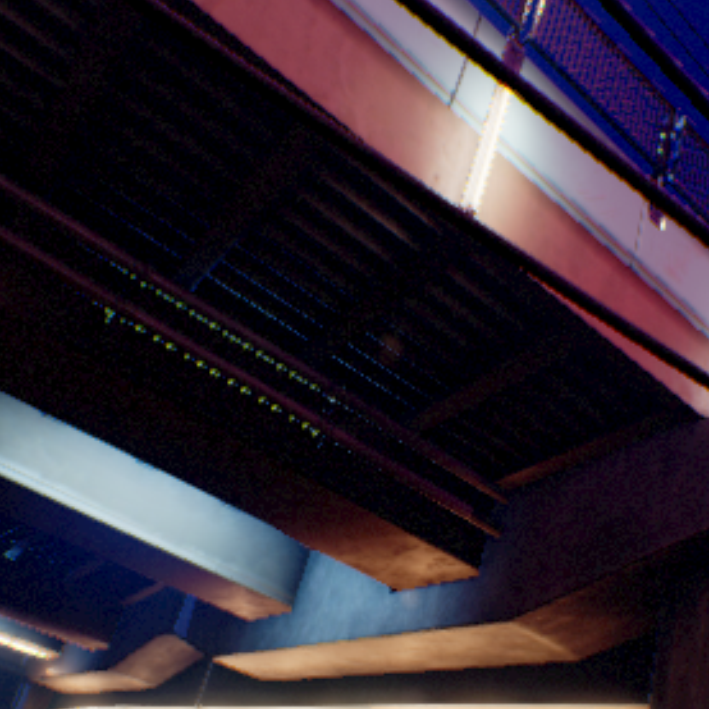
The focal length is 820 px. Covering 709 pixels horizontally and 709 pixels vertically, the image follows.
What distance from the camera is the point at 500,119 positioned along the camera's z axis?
28.7 feet

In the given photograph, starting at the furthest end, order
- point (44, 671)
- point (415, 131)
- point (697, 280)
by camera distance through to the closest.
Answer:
point (44, 671)
point (697, 280)
point (415, 131)

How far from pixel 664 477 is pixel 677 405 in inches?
33.4

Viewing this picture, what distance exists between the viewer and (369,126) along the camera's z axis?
7.84m

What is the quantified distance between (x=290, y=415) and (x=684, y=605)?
512 centimetres

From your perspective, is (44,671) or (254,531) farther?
(44,671)

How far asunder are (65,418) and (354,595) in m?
5.72

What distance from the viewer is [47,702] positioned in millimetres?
31402

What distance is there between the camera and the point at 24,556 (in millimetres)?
23607

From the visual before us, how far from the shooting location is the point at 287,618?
15282mm

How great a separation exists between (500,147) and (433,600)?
6.42 m

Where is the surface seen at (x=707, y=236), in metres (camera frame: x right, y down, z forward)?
(0.89, -0.28, 2.08)

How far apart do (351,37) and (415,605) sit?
778cm

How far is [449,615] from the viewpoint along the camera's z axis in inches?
440

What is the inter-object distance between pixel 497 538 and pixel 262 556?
579 cm

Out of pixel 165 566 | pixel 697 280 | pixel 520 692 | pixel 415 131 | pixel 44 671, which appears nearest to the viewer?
pixel 415 131

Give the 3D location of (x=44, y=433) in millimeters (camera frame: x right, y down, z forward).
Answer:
(-5188, 1424, 14099)

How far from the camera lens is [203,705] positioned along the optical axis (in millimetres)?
19815

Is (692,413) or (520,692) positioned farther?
(520,692)

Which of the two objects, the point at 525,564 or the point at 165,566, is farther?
the point at 165,566

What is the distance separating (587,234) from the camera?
9254 millimetres

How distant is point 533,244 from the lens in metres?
8.65

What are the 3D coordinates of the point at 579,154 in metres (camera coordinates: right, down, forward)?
(2.56, -2.17, 9.58)
